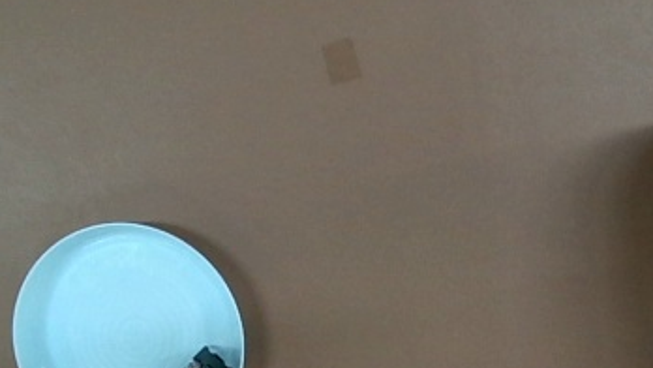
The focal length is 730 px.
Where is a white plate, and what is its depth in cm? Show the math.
Location: (117, 305)
Endpoints: (14, 339), (242, 339)
Size in the image = 242 − 14 = 228 px
Actual size ≈ 18.4 cm
Distance from the camera = focal length × actual size ÷ size in the image = 730 × 18.4 ÷ 228 = 58.9 cm
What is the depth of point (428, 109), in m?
0.535
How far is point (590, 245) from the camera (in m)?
0.541
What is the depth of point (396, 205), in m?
0.548
